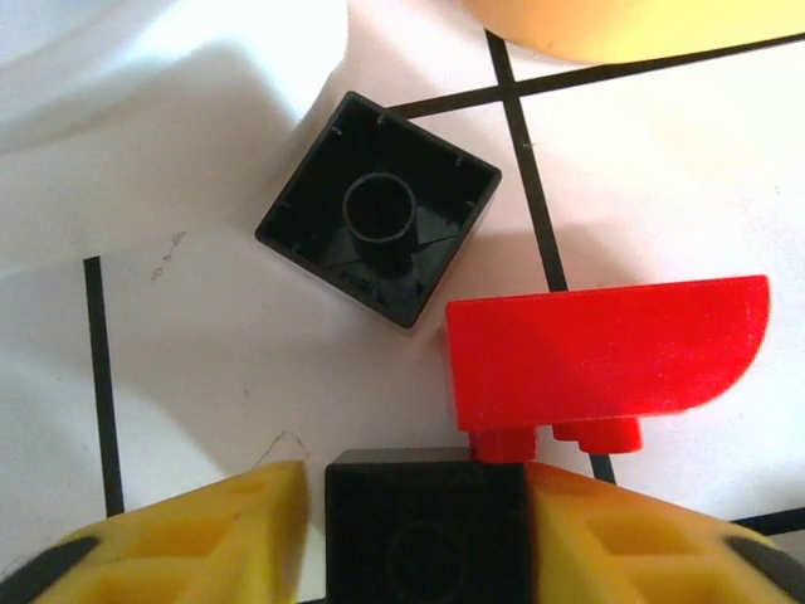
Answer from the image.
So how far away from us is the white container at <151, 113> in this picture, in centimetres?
About 11.2 centimetres from the camera.

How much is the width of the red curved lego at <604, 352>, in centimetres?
Somewhere near 2.5 centimetres.

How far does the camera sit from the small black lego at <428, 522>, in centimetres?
About 8.0 centimetres.

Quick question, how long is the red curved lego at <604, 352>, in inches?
It's about 1.7 inches long.

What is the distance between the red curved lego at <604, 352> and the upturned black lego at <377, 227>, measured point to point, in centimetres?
It comes to 4.2 centimetres.

